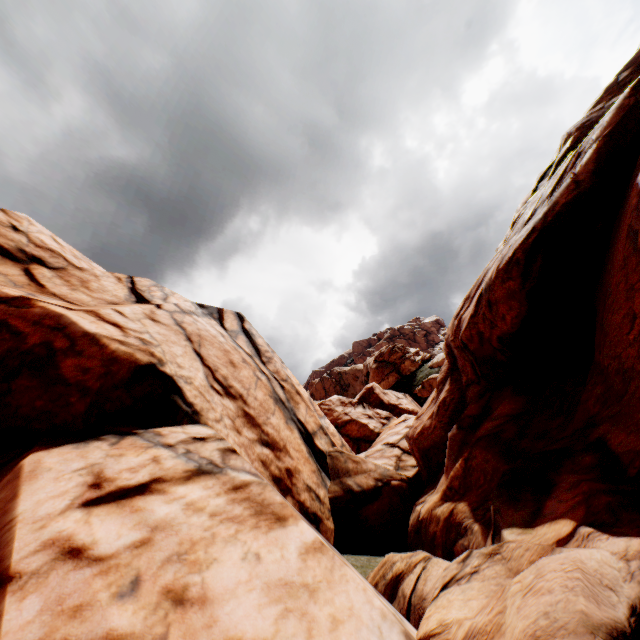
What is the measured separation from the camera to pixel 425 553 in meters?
7.61

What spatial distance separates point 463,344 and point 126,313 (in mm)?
10468

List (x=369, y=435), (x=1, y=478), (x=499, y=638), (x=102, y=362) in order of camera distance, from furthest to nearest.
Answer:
(x=369, y=435)
(x=102, y=362)
(x=1, y=478)
(x=499, y=638)

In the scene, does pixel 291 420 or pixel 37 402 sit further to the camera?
pixel 291 420

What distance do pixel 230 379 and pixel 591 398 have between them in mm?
10626

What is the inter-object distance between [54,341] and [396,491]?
504 inches

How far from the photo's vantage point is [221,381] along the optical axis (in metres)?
11.8

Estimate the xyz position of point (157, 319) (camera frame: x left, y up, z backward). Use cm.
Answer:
(556, 2, -1095)

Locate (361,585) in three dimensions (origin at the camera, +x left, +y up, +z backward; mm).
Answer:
(-577, -3691, -4449)

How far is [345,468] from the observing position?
14.4m

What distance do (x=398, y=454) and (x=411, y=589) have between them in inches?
505

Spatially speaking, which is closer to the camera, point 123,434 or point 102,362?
point 123,434

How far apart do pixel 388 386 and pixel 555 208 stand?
214ft

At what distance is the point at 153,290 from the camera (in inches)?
553

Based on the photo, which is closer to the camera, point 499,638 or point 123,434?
point 499,638

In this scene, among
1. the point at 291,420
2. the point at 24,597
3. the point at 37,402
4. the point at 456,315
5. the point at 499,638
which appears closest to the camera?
the point at 499,638

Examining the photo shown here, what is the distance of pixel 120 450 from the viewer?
6535 millimetres

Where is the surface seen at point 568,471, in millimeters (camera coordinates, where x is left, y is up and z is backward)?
(-3801, -2317, -4895)

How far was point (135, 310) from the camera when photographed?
10.5 m

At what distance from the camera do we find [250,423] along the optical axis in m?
11.7

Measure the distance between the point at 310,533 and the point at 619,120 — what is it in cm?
909

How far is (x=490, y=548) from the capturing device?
4.80m

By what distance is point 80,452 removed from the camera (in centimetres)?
624
